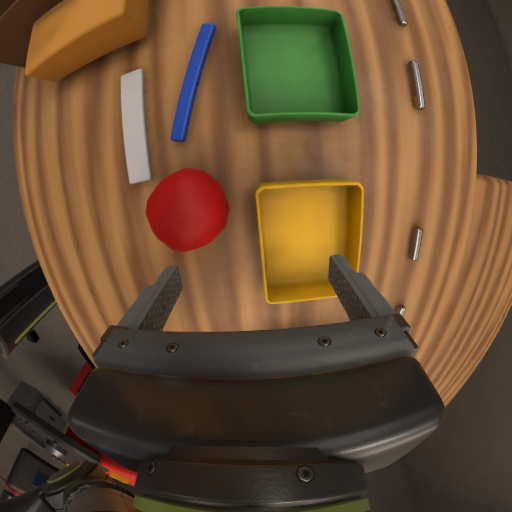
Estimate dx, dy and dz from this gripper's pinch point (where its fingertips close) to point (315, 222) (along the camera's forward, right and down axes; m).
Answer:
(0.068, 0.065, -0.048)

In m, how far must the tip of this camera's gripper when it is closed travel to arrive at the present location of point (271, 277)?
0.097

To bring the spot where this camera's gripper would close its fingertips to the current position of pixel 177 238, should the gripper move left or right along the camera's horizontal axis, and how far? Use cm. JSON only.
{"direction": "left", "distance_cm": 6.0}

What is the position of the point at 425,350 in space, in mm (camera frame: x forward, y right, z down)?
(337, 341, 190)

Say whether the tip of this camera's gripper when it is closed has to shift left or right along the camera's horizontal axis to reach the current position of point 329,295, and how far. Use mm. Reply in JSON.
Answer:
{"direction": "right", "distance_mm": 80}

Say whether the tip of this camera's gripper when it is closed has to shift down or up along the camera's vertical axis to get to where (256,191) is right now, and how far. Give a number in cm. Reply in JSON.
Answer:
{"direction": "up", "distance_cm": 6.7}

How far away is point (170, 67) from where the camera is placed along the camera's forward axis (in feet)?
0.542

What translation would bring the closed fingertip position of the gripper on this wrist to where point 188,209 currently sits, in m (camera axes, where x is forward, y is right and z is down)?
(-0.004, -0.048, -0.046)

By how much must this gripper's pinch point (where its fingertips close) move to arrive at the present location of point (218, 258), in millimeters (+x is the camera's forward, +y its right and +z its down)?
(89, -41, -9)

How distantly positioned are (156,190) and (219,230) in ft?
0.204

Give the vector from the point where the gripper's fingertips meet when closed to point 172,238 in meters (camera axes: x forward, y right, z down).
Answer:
(0.008, -0.065, -0.026)

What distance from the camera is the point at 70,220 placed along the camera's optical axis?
229 millimetres

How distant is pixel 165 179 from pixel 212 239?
0.213 feet

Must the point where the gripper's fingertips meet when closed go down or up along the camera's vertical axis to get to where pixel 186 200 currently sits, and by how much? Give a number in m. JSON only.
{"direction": "up", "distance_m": 0.053}

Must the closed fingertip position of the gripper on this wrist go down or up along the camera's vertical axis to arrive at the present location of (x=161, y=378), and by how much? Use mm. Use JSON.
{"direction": "down", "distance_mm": 24}

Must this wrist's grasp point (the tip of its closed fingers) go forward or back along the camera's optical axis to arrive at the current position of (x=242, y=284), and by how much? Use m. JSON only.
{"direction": "forward", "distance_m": 0.103}

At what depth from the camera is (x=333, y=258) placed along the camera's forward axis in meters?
0.152

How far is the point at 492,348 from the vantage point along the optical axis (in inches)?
49.99

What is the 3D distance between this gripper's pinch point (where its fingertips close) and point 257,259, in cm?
9.0

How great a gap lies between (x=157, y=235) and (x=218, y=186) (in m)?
0.066
